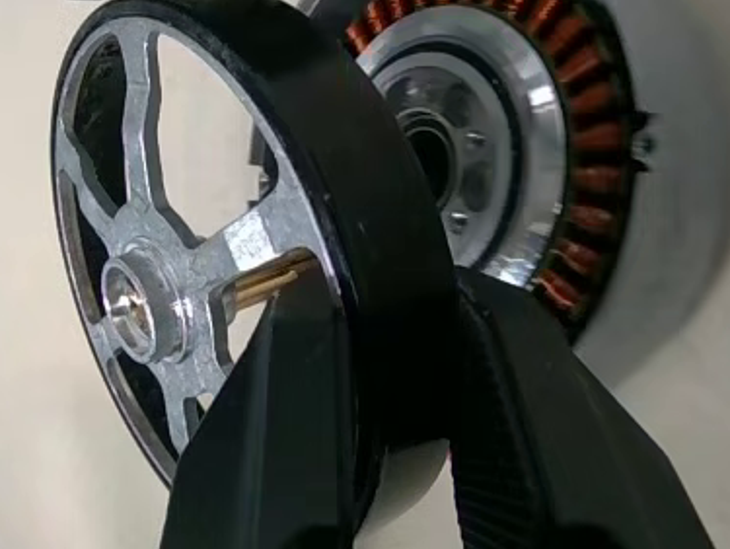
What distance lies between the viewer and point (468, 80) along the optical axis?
0.438ft

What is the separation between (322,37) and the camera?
0.09 m

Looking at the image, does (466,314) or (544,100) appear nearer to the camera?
(466,314)

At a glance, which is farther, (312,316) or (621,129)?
(621,129)

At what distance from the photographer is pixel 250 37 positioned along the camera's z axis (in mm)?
90

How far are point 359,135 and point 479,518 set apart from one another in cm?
4.1

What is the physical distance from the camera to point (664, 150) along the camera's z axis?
0.361 feet

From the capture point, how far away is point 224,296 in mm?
109

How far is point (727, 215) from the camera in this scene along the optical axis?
126 mm

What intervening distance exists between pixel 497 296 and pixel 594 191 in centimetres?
4.1

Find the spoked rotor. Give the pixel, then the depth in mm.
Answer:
(219, 326), 112 mm

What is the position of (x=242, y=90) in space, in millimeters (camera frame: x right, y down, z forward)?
(-14, -21, 86)

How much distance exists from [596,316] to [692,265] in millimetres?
22

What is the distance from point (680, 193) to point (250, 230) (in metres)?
0.06

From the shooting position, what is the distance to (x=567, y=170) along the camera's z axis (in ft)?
0.40

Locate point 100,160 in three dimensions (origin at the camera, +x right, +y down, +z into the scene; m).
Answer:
(-0.047, -0.020, 0.132)

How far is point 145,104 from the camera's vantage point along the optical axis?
121mm
